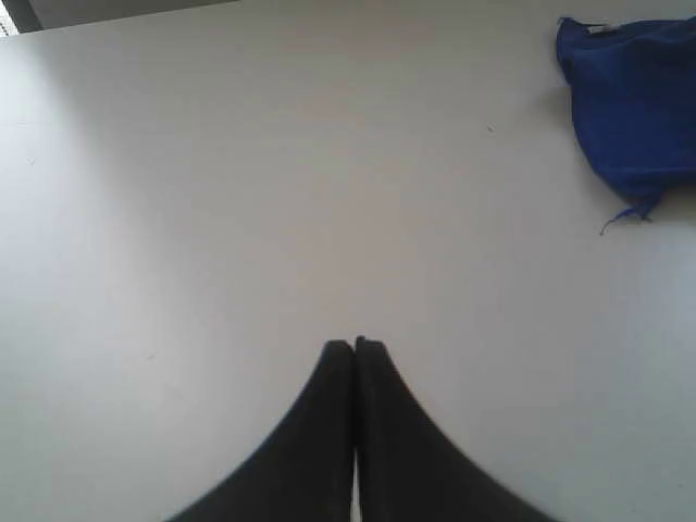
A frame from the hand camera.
<question>Work out how far left or right the blue towel near (636, 103) is from the claw. I need it in inches.</question>
<answer>7.6 inches to the right</answer>
<question>Tell me whether the jaws would still fall short of the blue towel near (636, 103) once pushed 7.3 inches along their axis.</question>
<answer>yep</answer>
<question>Need the vertical delta between the gripper's pointing axis and the blue towel near (636, 103) in end-effector coordinates. I need it in inches.</question>
<answer>1.1 inches up</answer>
